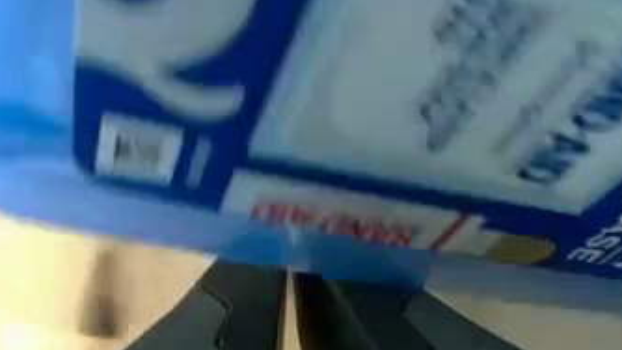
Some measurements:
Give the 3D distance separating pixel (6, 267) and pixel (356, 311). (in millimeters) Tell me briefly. distance from pixel (6, 267) to pixel (356, 311) is roughly 76 millimetres
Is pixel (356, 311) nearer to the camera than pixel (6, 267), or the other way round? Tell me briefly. Between pixel (6, 267) and pixel (356, 311), the one that comes first in depth is pixel (356, 311).
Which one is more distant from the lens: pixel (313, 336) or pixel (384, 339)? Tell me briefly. For pixel (313, 336) versus pixel (384, 339), the deeper object is pixel (313, 336).
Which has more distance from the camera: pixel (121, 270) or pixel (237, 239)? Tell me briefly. Of pixel (237, 239) and pixel (121, 270), the more remote from the camera is pixel (121, 270).
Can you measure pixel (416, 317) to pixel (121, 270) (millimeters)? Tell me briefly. A straight line from pixel (416, 317) to pixel (121, 270) would be 66 millimetres long.
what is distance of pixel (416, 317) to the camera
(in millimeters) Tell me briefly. Pixel (416, 317) lies at roughly 69 millimetres from the camera.
